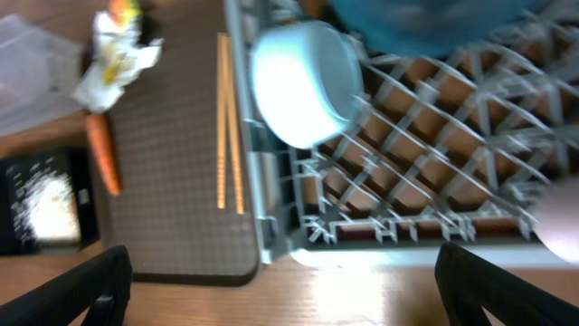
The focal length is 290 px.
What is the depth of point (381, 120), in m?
0.328
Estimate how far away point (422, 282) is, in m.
0.081
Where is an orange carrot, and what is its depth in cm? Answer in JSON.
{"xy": [97, 123], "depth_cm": 46.6}
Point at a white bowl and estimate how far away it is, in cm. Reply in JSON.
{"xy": [306, 73], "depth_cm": 22.3}
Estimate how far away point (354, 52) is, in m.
0.272
